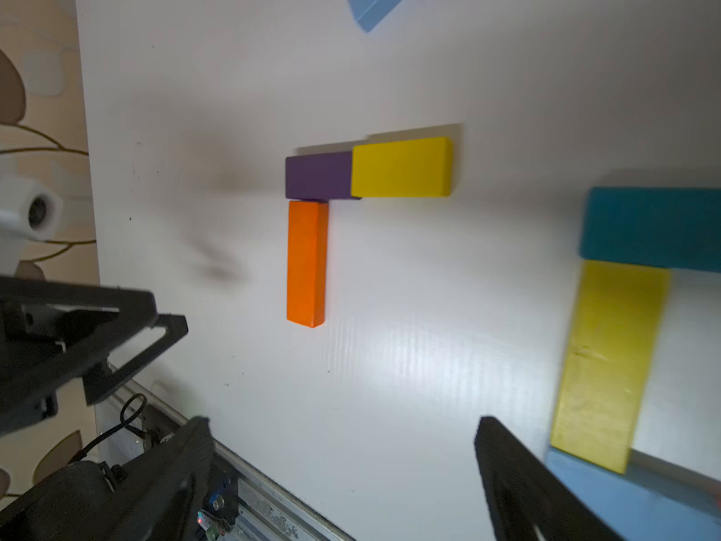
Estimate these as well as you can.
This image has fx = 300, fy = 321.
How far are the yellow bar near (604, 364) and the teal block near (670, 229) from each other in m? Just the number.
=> 0.060
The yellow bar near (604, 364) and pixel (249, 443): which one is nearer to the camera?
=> yellow bar near (604, 364)
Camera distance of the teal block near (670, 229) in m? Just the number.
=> 0.131
